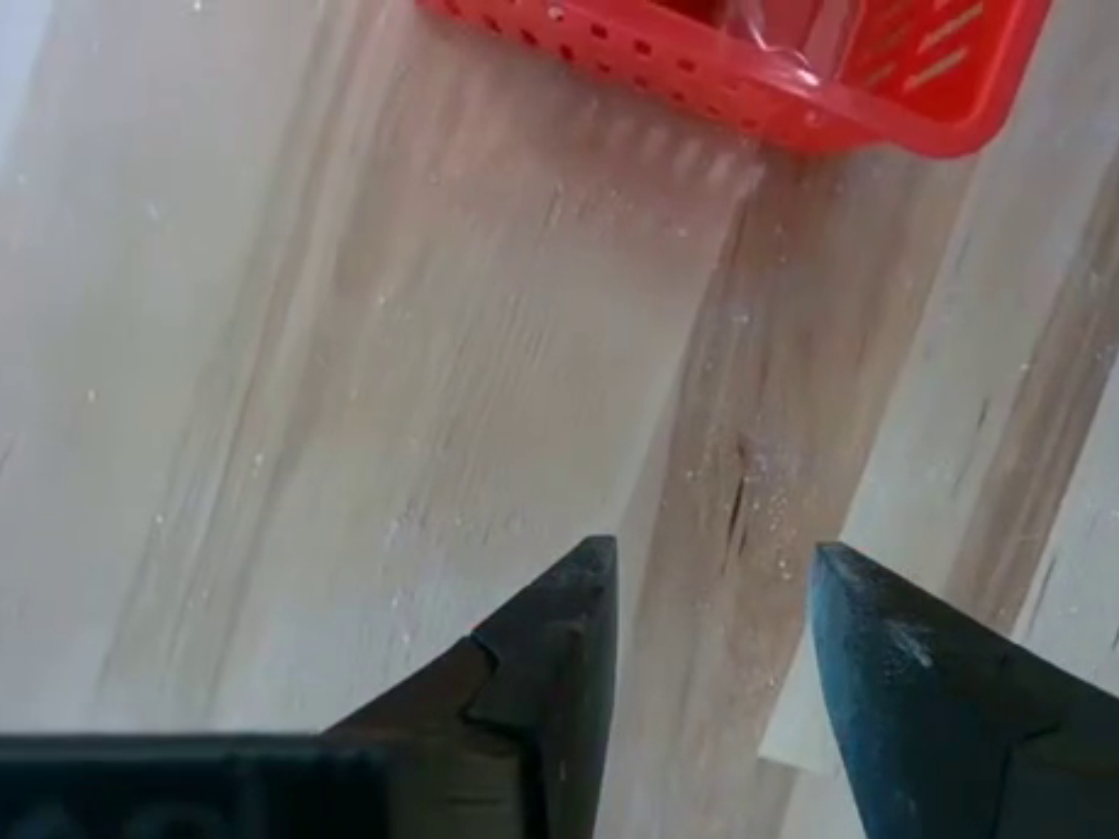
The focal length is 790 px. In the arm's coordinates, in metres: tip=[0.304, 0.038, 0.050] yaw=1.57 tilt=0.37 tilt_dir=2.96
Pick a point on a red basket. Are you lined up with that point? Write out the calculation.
Red basket: at (949, 86)
Where the gripper would land: (686, 542)
Error right in the image ≈ 0.033 m
Error up in the image ≈ 0.071 m
Image right, in the arm's axes = (cos(yaw), sin(yaw)) = (cos(1.57), sin(1.57)) = (0.001, 1.000)
Image up, in the arm's axes = (-sin(yaw), cos(yaw)) = (-1.000, 0.001)
Move = error right * image right + error up * image up = 0.033 * (0.001, 1.000) + 0.071 * (-1.000, 0.001) = (-0.071, 0.033) m
Goal = tip + move = (0.304, 0.038) + (-0.071, 0.033) = (0.233, 0.071) m
Distance to move = sqrt((-0.071)^2 + 0.033^2) = 0.078 m
Lined up (within 0.02 m)? 0.078 >= 0.02, so no
